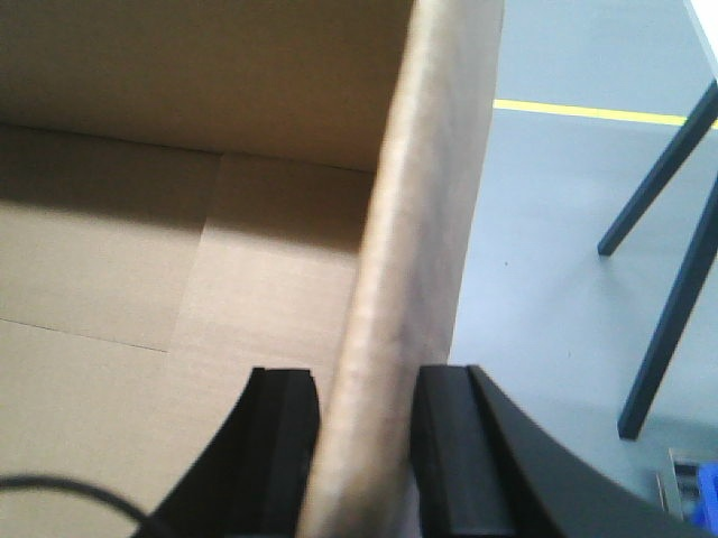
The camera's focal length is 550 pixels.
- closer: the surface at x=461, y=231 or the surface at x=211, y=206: the surface at x=461, y=231
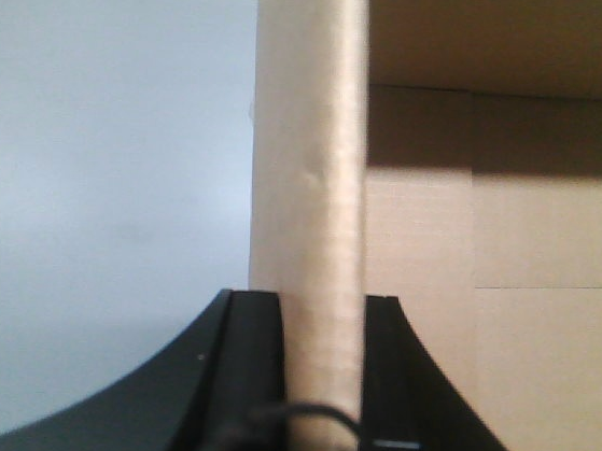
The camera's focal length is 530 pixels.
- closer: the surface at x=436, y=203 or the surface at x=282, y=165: the surface at x=282, y=165
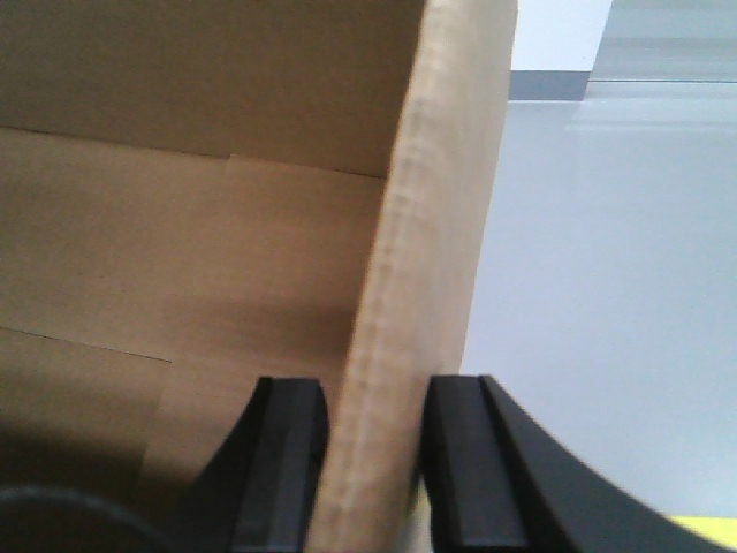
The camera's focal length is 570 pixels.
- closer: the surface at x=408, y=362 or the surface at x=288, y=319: the surface at x=408, y=362
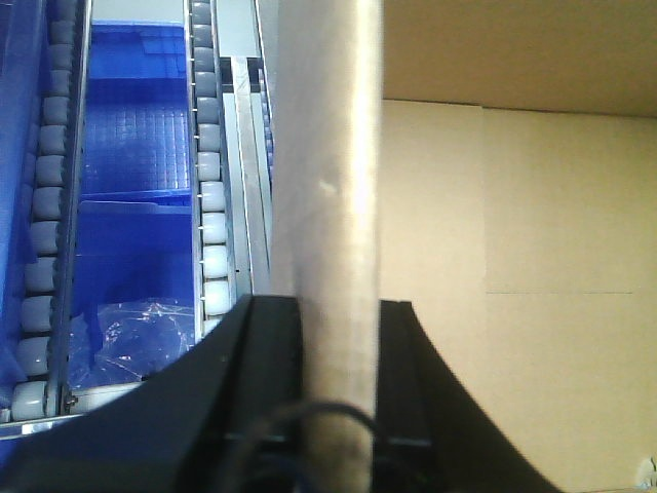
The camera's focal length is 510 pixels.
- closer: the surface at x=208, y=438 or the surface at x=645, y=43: the surface at x=208, y=438
